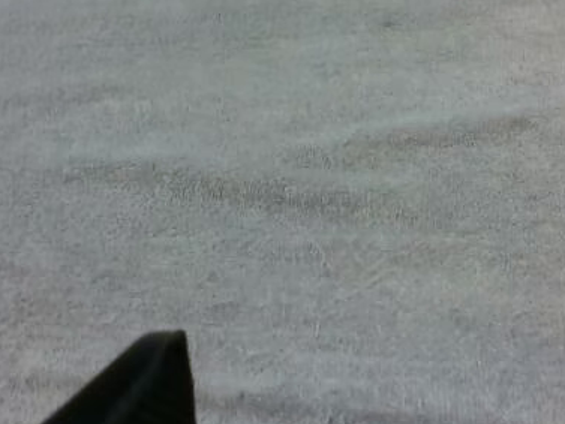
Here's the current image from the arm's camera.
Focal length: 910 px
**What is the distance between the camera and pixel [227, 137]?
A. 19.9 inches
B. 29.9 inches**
A.

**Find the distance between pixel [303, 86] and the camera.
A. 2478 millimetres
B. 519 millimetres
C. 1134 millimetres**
B.

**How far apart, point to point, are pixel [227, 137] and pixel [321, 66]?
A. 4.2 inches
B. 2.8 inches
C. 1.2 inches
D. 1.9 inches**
B.

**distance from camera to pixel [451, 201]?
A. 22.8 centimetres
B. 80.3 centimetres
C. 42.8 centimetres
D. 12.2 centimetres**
C.

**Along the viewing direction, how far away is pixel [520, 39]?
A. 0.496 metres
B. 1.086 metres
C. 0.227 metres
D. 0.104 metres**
A.

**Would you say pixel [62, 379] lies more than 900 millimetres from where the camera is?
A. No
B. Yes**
A.

